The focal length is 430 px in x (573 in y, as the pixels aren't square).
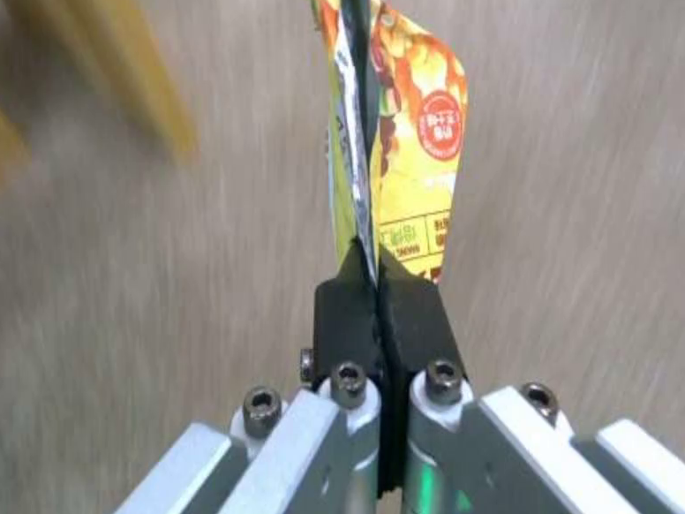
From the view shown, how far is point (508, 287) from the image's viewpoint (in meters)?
0.28

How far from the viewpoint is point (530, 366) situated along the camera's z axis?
0.849 ft

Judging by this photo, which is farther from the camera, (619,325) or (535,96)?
(535,96)

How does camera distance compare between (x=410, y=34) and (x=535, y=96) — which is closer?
(x=410, y=34)

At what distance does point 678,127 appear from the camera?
0.984 feet

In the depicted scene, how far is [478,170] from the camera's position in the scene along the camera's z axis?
1.023ft

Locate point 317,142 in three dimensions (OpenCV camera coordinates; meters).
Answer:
(-0.021, -0.071, 0.352)

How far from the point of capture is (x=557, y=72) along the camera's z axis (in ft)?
1.09

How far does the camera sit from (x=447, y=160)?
14.2cm

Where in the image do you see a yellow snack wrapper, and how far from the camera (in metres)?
(399, 147), 0.138 metres

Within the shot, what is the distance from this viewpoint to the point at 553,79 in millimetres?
330

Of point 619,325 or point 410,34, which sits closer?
point 410,34

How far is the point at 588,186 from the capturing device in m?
0.29

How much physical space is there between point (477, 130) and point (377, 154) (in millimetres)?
222

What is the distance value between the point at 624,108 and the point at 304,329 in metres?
0.26

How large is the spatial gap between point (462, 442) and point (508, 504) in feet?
0.04

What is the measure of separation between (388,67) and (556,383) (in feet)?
0.62

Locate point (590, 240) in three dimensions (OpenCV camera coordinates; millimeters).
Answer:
(161, -8, 281)
